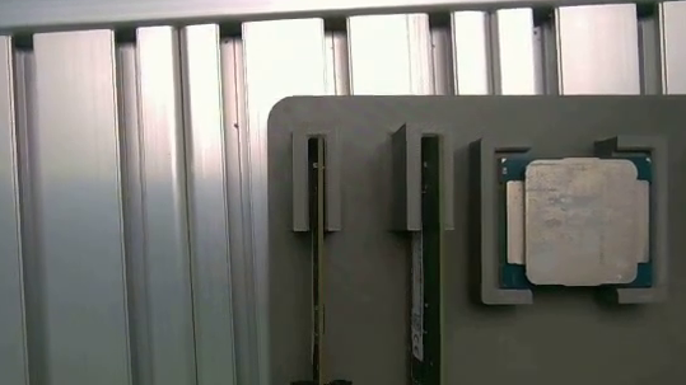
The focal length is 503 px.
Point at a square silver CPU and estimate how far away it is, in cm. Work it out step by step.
Location: (579, 222)
Endpoints: (586, 157), (586, 285)
Size in the image = 285 − 157 = 128 px
Real size ≈ 4.3 cm
Distance from the camera = focal length × real size ÷ size in the image = 503 × 4.3 ÷ 128 = 16.9 cm
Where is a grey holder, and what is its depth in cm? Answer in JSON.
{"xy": [371, 324], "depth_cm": 18.0}
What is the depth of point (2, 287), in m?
0.191
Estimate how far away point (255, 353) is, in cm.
18.9
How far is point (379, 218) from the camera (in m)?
0.180
